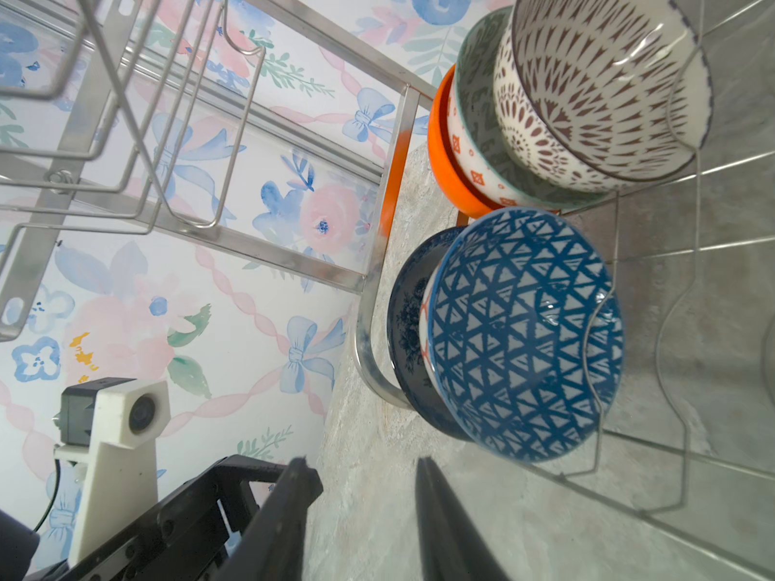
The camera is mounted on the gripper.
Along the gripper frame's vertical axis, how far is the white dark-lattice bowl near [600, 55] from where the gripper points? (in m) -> 0.117 m up
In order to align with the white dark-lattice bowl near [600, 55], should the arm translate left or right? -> right
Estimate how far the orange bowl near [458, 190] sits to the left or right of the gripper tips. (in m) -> 0.065 m to the right
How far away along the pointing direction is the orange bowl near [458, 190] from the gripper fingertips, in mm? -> 149 mm
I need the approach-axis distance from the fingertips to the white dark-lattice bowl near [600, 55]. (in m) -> 0.165 m
